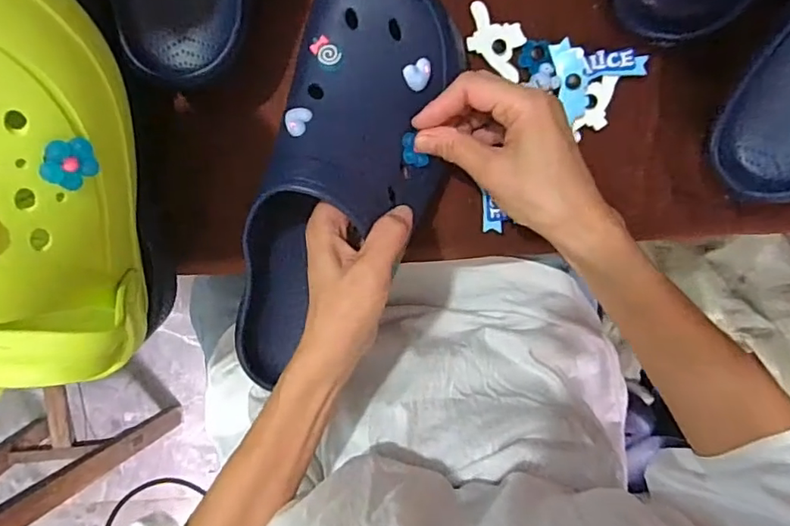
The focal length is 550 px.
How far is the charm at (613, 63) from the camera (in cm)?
39.7
